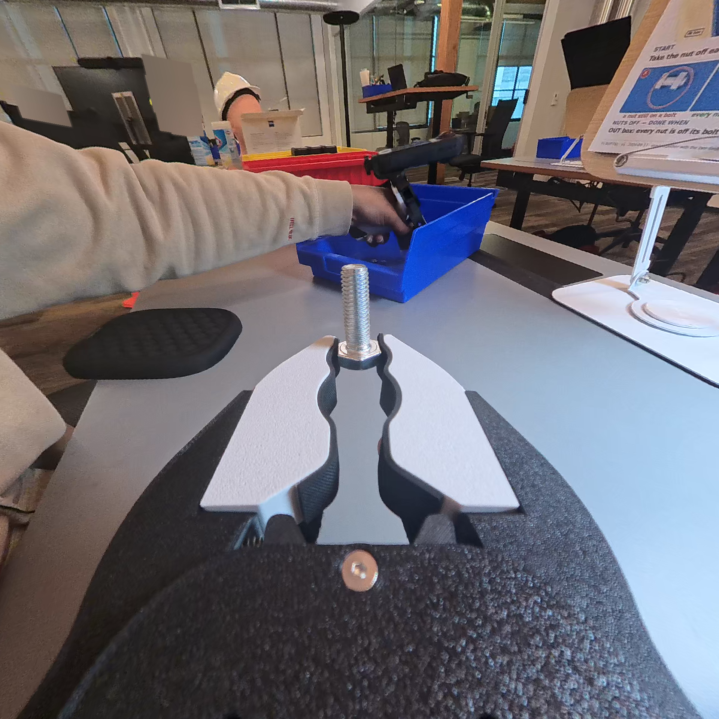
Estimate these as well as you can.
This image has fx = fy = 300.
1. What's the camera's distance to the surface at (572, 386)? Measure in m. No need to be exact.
Maybe 0.28 meters.
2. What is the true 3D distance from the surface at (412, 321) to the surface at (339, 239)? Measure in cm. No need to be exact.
I'd say 25 centimeters.
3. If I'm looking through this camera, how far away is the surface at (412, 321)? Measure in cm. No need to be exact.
39 centimeters.
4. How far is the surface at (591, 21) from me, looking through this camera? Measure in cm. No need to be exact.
Looks like 374 centimeters.
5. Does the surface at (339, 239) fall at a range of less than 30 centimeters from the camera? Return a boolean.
false
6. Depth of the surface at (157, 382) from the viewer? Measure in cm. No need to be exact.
Roughly 31 centimeters.
